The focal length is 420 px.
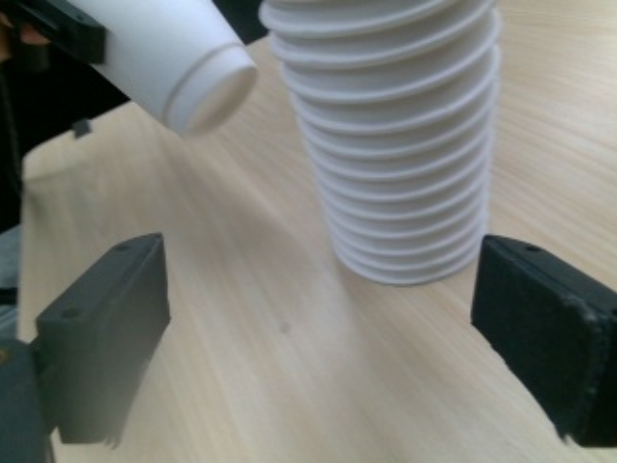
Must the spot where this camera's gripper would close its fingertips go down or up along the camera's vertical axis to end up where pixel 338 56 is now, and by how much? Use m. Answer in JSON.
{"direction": "up", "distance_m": 0.065}

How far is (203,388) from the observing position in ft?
0.68

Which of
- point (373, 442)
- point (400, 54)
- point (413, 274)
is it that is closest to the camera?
point (400, 54)

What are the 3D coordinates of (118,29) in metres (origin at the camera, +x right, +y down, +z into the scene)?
(-0.096, -0.101, 0.204)

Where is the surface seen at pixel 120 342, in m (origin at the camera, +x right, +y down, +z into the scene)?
(-0.033, 0.019, 0.071)

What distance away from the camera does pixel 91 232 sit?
1.064ft

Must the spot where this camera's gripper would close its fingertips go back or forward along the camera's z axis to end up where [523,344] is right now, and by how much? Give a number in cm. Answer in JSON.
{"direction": "back", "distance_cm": 2.8}

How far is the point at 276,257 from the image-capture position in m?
0.26

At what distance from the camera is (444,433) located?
16.9 centimetres

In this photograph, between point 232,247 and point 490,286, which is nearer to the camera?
point 490,286

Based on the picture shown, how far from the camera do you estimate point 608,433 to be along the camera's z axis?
71 mm

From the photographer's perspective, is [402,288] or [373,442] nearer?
[373,442]

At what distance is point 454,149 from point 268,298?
12.6cm

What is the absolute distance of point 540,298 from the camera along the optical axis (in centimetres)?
7.9

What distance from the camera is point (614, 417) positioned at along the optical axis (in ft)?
0.23

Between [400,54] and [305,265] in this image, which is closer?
[400,54]

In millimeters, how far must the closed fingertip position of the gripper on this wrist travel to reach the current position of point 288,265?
139

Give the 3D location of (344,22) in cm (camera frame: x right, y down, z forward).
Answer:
(1.1, -6.5, 13.1)

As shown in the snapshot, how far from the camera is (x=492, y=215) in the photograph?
243 mm

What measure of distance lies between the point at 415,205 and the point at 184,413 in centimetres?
14.6

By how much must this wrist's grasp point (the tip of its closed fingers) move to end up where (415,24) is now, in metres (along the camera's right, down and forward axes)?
(0.031, -0.071, 0.019)

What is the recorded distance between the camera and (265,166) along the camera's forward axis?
329 millimetres

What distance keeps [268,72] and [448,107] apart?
344 mm

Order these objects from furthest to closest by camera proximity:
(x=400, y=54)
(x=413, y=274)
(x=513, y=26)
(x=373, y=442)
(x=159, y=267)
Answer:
(x=513, y=26) > (x=413, y=274) > (x=373, y=442) > (x=400, y=54) > (x=159, y=267)

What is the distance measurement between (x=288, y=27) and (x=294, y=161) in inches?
7.18

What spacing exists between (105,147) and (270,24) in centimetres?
34.0

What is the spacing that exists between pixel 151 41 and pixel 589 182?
0.25 m
